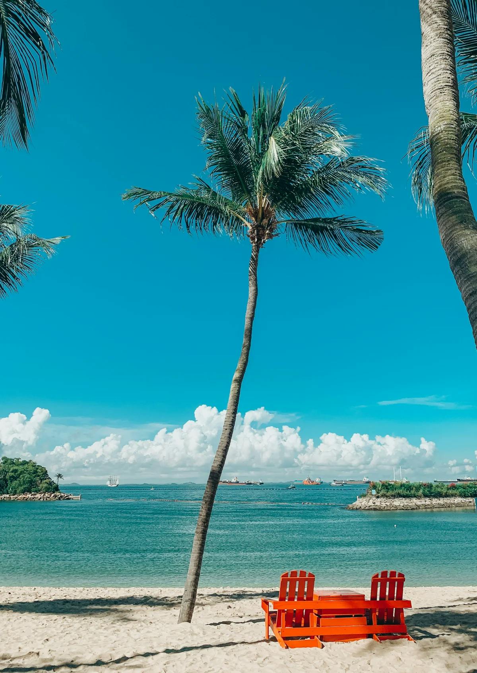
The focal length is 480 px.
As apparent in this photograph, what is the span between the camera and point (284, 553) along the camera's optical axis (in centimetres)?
2897

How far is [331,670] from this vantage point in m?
6.04

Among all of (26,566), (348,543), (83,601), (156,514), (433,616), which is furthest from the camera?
(156,514)

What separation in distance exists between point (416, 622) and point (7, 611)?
8733 mm

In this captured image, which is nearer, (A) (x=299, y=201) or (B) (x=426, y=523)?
(A) (x=299, y=201)

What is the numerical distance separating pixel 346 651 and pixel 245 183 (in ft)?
29.0

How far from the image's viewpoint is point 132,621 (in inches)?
379

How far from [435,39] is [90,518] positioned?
221 feet

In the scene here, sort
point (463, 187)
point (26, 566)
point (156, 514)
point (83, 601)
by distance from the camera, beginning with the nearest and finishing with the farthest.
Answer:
point (463, 187)
point (83, 601)
point (26, 566)
point (156, 514)

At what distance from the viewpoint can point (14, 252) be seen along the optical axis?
1178cm

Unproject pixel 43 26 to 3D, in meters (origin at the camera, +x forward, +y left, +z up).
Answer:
(5.20, 2.13, 3.40)

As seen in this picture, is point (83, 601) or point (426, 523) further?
point (426, 523)

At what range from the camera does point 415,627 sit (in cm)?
820

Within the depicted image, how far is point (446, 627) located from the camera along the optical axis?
8234 millimetres

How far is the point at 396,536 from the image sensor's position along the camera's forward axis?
41406 mm

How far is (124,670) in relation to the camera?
19.6 feet

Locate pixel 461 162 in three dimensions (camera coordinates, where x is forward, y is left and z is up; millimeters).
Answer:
(4637, -2175, 1695)

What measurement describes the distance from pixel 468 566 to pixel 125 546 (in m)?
21.7

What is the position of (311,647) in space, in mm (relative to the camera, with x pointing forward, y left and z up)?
(6863, -1048, -4491)

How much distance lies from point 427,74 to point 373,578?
23.4 feet

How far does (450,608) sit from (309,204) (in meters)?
9.51

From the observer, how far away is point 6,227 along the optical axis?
12289mm

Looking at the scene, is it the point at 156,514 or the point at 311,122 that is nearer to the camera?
the point at 311,122
